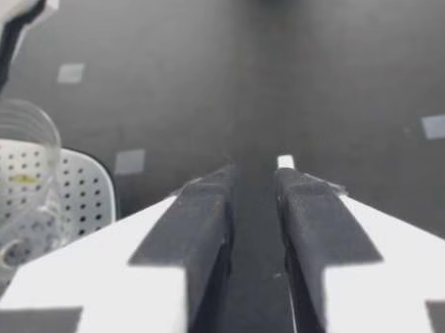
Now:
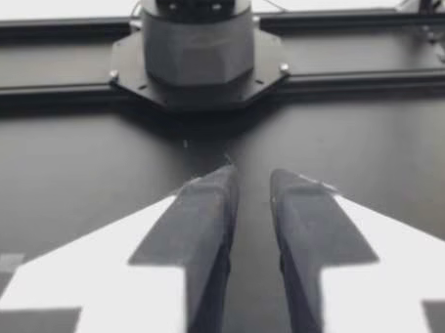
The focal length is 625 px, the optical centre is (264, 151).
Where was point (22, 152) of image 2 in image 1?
out of view
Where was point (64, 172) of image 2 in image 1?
out of view
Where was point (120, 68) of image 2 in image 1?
out of view
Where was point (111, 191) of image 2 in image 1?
out of view
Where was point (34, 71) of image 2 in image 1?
out of view
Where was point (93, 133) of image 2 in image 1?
out of view
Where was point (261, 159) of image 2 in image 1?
out of view
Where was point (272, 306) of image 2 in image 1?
[340, 107]
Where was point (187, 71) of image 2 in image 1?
out of view
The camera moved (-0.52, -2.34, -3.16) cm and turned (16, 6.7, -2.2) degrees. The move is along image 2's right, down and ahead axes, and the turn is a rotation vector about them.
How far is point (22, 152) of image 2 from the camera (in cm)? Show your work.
In image 1: out of view, so can't triangulate
Depth by eye ≈ 60.2 cm
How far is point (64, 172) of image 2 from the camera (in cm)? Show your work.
In image 1: out of view, so can't triangulate
Depth by eye ≈ 58.0 cm
